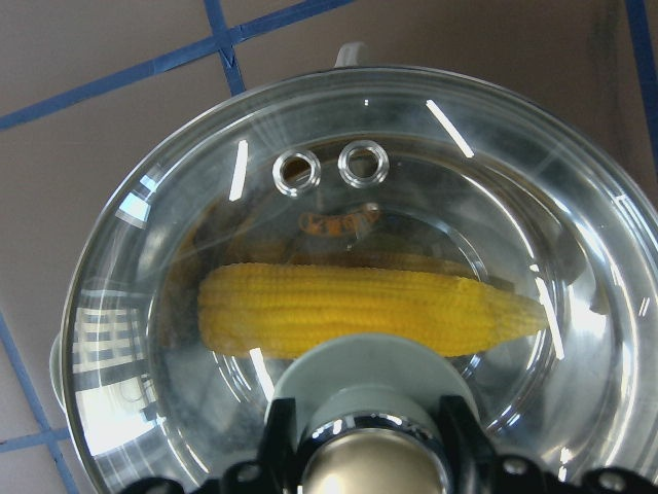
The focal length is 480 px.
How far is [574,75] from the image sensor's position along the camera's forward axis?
0.287 meters

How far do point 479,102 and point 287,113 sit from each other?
0.072 metres

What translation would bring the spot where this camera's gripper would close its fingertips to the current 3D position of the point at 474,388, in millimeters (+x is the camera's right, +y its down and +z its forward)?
(64, 18, 96)

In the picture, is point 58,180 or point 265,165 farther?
point 58,180

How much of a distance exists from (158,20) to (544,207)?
267mm

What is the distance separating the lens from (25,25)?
12.62 inches

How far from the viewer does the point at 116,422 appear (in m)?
0.211

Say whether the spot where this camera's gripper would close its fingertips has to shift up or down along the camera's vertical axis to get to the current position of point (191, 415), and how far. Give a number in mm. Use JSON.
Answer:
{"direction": "down", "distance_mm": 24}

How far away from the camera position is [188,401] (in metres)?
0.234

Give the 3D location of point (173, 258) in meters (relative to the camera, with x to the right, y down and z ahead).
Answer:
(-0.072, 0.007, 0.210)

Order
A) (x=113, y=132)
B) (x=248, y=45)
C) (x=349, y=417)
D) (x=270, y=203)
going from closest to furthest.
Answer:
(x=349, y=417), (x=270, y=203), (x=248, y=45), (x=113, y=132)

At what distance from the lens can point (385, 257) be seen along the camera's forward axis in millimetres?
256

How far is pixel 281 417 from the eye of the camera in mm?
140

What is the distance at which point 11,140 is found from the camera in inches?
13.34

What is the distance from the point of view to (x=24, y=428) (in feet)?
1.276

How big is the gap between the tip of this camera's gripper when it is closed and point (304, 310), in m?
0.086

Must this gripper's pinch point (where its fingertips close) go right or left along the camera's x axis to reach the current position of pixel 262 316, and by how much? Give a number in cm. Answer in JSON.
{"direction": "left", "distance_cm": 4.7}

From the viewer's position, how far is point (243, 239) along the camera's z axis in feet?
0.768

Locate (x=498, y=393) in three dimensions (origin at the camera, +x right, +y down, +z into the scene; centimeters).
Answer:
(8.6, 7.9, 25.0)

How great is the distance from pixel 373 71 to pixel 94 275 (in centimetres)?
13.8

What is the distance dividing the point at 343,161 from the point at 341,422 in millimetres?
113

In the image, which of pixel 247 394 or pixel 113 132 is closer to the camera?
pixel 247 394

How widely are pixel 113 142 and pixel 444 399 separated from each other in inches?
11.28

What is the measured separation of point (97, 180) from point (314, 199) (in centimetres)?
19.2

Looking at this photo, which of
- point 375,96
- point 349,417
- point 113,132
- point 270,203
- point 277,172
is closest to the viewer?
point 349,417

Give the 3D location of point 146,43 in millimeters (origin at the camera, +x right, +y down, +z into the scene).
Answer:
(-125, -133, 314)

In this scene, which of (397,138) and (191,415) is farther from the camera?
(191,415)
